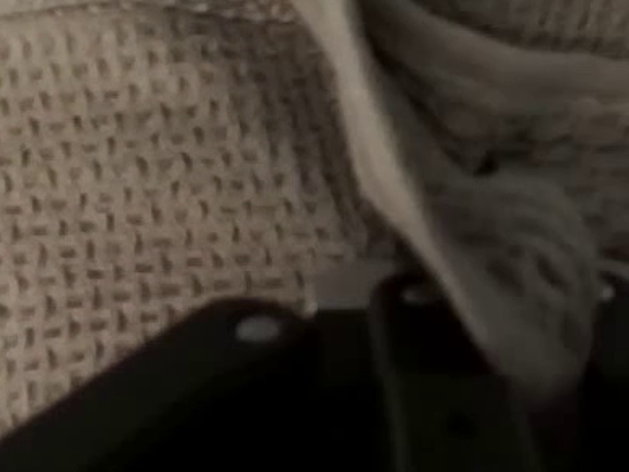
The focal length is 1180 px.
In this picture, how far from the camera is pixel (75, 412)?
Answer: Approx. 106 millimeters
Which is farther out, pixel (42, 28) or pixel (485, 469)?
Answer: Pixel (42, 28)
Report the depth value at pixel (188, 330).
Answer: Approx. 119 millimeters
